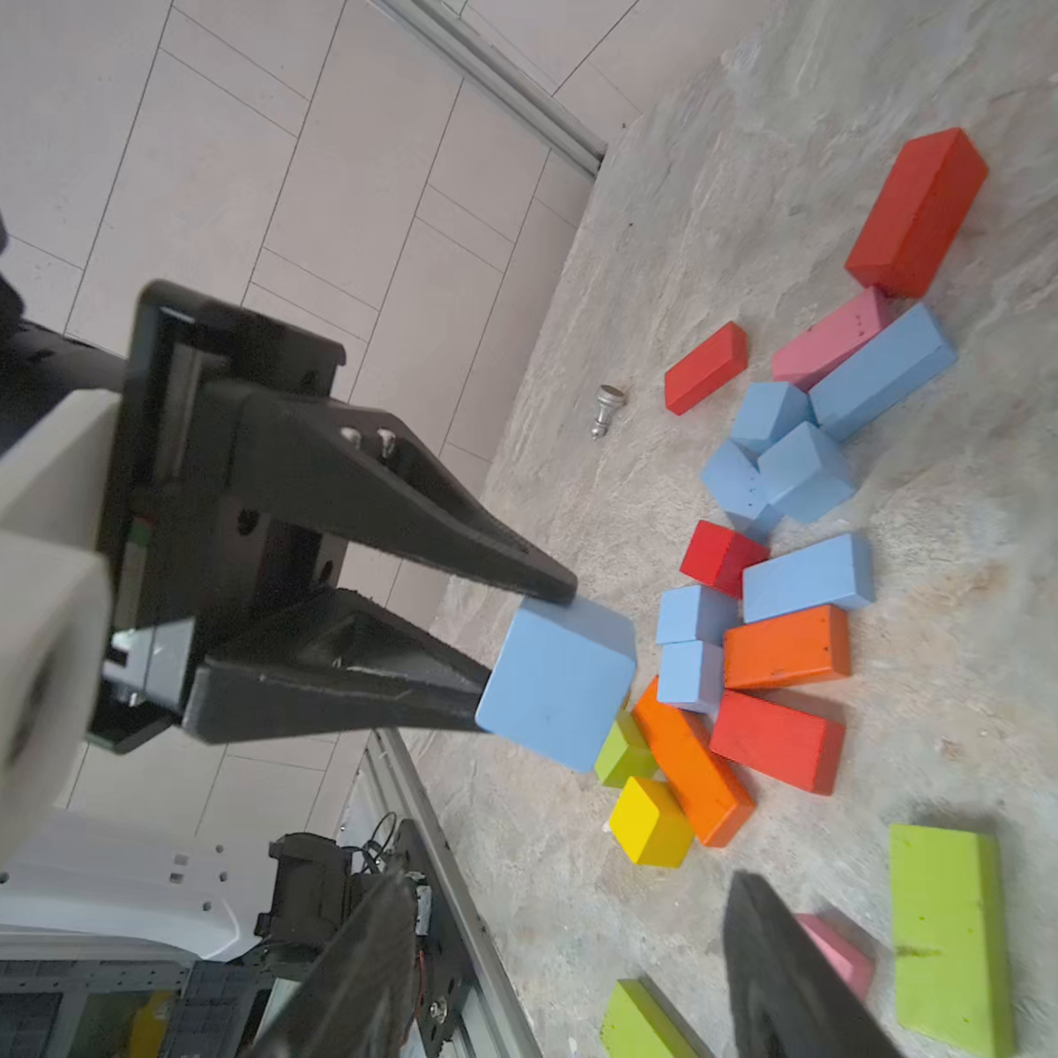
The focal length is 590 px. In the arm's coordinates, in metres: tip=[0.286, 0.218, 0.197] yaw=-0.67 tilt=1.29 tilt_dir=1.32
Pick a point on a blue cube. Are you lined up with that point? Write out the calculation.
Blue cube: at (802, 468)
Spot straight below the gripper: (1057, 955)
Error right in the image ≈ -0.021 m
Error up in the image ≈ 0.186 m
Image right, in the arm's axes = (cos(yaw), sin(yaw)) = (cos(-0.67), sin(-0.67)) = (0.784, -0.621)
Image up, in the arm's axes = (-sin(yaw), cos(yaw)) = (0.621, 0.784)
Move = error right * image right + error up * image up = -0.021 * (0.784, -0.621) + 0.186 * (0.621, 0.784) = (0.099, 0.159) m
Goal = tip + move = (0.286, 0.218) + (0.099, 0.159) = (0.385, 0.377) m
Length of the move = sqrt(0.099^2 + 0.159^2) = 0.187 m
Lined up (within 0.02 m)? 0.187 >= 0.02, so no
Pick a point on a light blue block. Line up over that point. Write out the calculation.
Light blue block: at (562, 677)
Spot straight below the gripper: (1057, 955)
Error right in the image ≈ -0.018 m
Error up in the image ≈ 0.045 m
Image right, in the arm's axes = (cos(yaw), sin(yaw)) = (cos(-0.67), sin(-0.67)) = (0.784, -0.621)
Image up, in the arm's axes = (-sin(yaw), cos(yaw)) = (0.621, 0.784)
Move = error right * image right + error up * image up = -0.018 * (0.784, -0.621) + 0.045 * (0.621, 0.784) = (0.014, 0.046) m
Goal = tip + move = (0.286, 0.218) + (0.014, 0.046) = (0.300, 0.264) m
Length of the move = sqrt(0.014^2 + 0.046^2) = 0.048 m
Lined up before moving (within 0.02 m)? 0.048 >= 0.02, so no
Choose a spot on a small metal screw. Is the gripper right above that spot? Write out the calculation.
Small metal screw: at (608, 398)
Spot straight below the gripper: (1057, 955)
Error right in the image ≈ -0.168 m
Error up in the image ≈ 0.371 m
Image right, in the arm's axes = (cos(yaw), sin(yaw)) = (cos(-0.67), sin(-0.67)) = (0.784, -0.621)
Image up, in the arm's axes = (-sin(yaw), cos(yaw)) = (0.621, 0.784)
Move = error right * image right + error up * image up = -0.168 * (0.784, -0.621) + 0.371 * (0.621, 0.784) = (0.099, 0.395) m
Goal = tip + move = (0.286, 0.218) + (0.099, 0.395) = (0.385, 0.613) m
Length of the move = sqrt(0.099^2 + 0.395^2) = 0.407 m
Lined up (within 0.02 m)? 0.407 >= 0.02, so no
